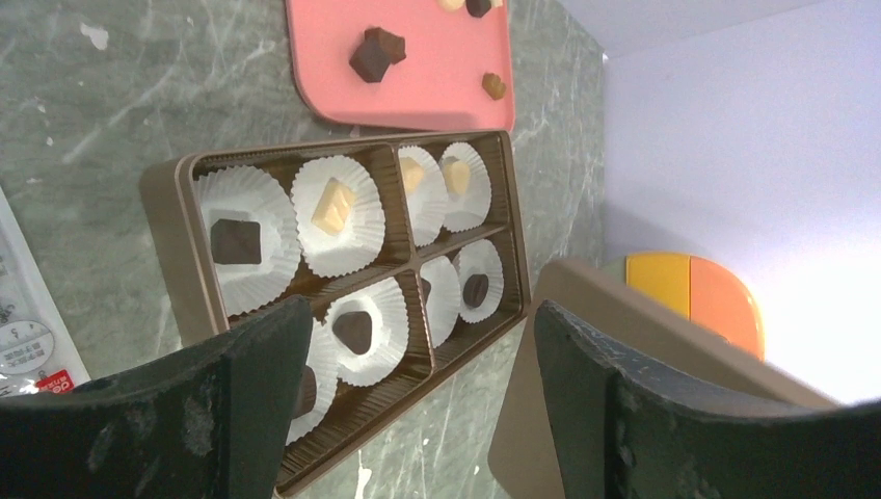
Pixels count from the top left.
The along-axis distance from the fingertips to the pink tray at (429, 96) works out to 315 mm.
The along-axis distance from the fingertips to the dark chunk at (234, 233) works out to 99 mm.
Horizontally, the dark chunk at (234, 233) is offset from the gripper to the left.
